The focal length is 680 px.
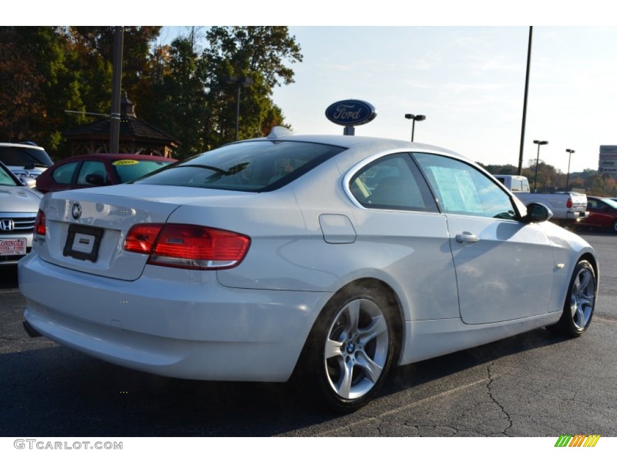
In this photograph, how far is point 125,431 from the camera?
318 cm

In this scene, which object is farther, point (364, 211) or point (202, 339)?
point (364, 211)

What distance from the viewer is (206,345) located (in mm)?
3008

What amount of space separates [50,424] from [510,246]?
300 cm

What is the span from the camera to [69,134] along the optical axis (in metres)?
29.1

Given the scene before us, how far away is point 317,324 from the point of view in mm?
3322

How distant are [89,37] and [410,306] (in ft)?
176

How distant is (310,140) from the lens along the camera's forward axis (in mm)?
4137

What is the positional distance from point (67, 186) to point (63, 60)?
134 feet

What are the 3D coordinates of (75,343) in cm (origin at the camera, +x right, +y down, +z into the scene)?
(-113, 54, 332)

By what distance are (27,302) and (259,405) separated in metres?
1.41

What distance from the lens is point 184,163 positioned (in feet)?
14.4

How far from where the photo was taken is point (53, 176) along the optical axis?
33.6 ft

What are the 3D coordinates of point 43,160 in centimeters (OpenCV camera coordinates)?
(-670, -180, 1725)

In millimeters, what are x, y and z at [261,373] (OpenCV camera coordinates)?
(-217, 659, 3174)

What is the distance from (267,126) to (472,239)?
49.4 metres

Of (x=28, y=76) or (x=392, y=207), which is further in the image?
(x=28, y=76)

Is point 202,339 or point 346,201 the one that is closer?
point 202,339

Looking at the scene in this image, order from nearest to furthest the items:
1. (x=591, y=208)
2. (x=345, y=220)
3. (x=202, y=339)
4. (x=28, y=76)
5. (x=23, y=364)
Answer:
(x=202, y=339)
(x=345, y=220)
(x=23, y=364)
(x=591, y=208)
(x=28, y=76)

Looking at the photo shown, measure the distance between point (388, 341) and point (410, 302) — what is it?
0.25 meters

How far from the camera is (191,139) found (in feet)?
153

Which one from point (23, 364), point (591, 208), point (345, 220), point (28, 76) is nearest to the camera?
point (345, 220)

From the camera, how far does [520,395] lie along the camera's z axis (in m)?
4.07
